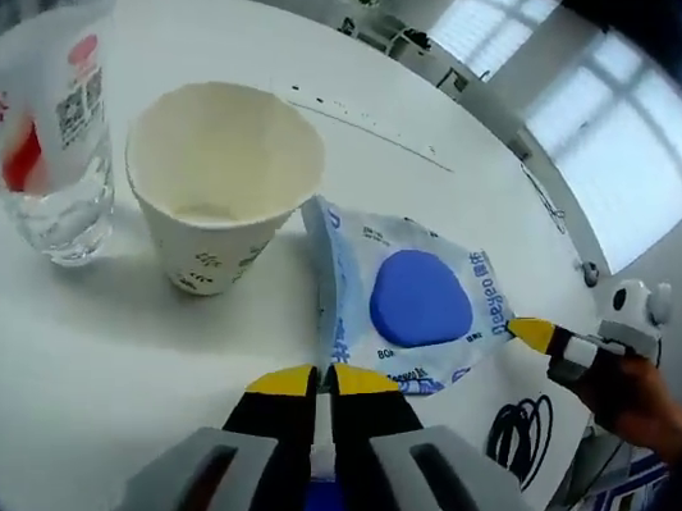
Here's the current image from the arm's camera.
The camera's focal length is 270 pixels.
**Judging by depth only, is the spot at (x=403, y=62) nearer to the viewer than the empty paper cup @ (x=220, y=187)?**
nope

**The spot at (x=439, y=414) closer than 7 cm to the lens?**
nope

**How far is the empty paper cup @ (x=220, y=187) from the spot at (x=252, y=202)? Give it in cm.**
2.0

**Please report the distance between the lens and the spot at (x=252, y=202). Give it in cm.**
12.9

